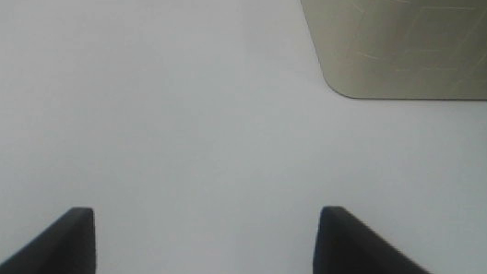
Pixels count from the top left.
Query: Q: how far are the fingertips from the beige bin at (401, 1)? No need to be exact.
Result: 0.32 meters.
